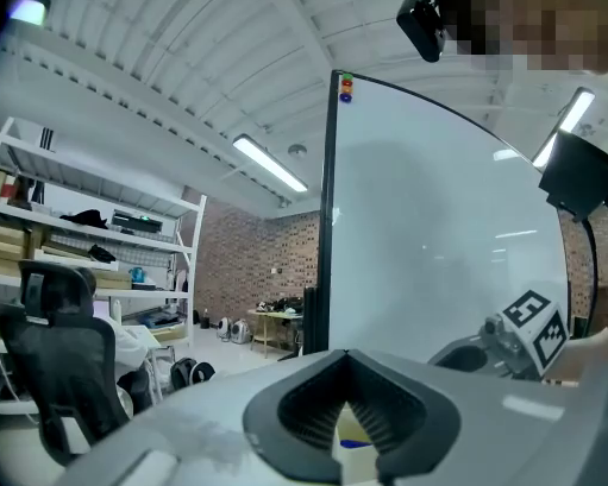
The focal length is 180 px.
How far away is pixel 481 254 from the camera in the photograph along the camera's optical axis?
0.937ft

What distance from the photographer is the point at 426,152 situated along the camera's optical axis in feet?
1.10

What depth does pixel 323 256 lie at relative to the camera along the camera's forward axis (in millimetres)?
280

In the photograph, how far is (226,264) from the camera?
13.809 feet

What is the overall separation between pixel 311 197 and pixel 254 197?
1.01 metres

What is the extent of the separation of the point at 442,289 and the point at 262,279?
3570 mm

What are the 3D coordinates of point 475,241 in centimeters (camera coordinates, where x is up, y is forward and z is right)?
(1.0, 29.2, 37.9)

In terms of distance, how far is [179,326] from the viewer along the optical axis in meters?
1.40

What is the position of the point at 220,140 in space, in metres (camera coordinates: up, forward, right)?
(1.268, 2.072, -1.066)

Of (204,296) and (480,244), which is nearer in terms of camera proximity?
(480,244)

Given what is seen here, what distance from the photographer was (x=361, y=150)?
32.6 centimetres

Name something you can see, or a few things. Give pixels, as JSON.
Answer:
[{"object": "holder", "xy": [352, 431]}]

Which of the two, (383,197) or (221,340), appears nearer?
(383,197)

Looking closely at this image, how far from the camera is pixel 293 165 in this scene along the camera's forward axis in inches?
99.27

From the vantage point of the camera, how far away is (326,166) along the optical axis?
1.026 feet

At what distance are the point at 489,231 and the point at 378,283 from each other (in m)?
0.34

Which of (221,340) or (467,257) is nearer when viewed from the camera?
(467,257)

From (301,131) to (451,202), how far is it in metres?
2.06
